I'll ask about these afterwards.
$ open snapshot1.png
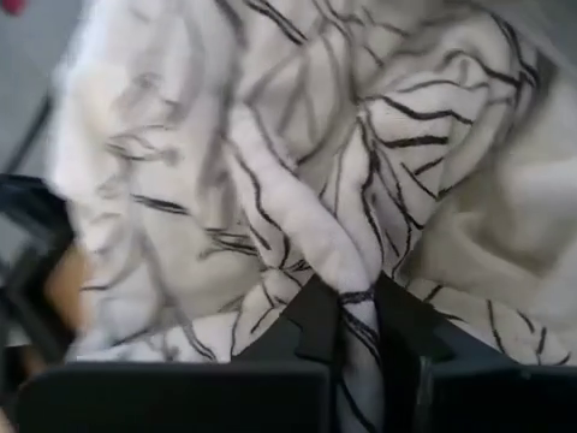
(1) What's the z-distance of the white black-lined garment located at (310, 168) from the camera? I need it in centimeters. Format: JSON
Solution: {"estimate_cm": 12.7}
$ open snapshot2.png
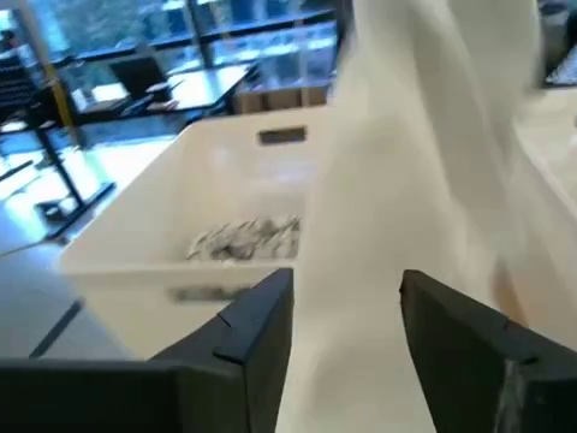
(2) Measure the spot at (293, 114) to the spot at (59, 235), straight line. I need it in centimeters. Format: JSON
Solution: {"estimate_cm": 259.2}
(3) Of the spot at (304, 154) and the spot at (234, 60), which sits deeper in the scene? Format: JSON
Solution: {"estimate": "spot at (234, 60)"}
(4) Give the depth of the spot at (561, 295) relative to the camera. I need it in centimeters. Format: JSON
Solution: {"estimate_cm": 32.8}
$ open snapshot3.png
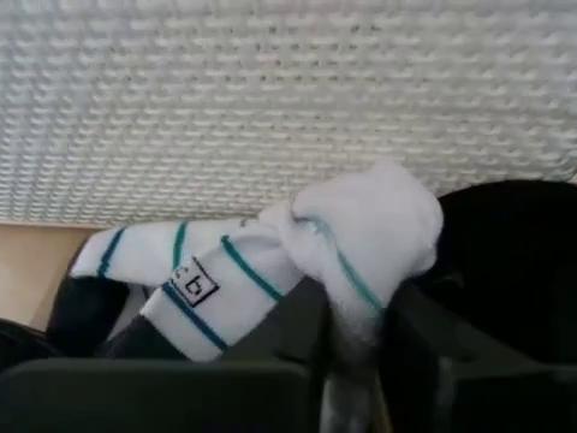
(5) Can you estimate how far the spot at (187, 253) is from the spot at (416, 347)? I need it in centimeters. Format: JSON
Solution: {"estimate_cm": 6.7}
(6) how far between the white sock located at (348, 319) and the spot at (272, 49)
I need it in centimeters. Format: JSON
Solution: {"estimate_cm": 5.7}
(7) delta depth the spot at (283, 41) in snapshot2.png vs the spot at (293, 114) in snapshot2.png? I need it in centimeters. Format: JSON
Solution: {"estimate_cm": 257.9}
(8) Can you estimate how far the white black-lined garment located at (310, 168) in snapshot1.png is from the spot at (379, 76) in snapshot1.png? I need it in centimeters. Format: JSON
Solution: {"estimate_cm": 3.7}
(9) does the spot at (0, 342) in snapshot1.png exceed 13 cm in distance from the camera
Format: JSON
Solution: {"estimate": true}
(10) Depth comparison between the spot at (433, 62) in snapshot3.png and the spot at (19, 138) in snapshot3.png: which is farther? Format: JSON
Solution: {"estimate": "spot at (19, 138) in snapshot3.png"}
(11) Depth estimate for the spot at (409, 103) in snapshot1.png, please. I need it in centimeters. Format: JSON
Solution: {"estimate_cm": 10.7}
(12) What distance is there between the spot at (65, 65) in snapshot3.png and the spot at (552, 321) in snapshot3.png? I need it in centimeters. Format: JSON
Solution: {"estimate_cm": 13.2}
